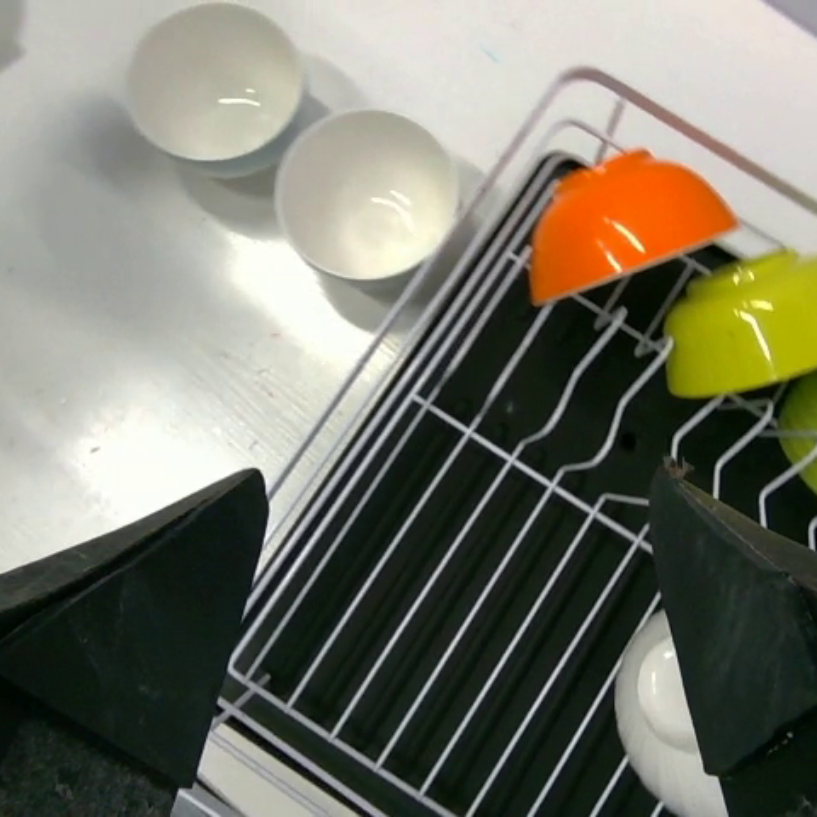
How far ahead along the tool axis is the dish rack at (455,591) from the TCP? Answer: 8.6 centimetres
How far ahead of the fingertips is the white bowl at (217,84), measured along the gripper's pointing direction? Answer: 39.8 centimetres
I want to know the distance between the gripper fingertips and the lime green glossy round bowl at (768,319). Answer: 23.5 centimetres
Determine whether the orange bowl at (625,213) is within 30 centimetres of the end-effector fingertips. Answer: yes
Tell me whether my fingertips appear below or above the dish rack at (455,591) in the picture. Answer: above
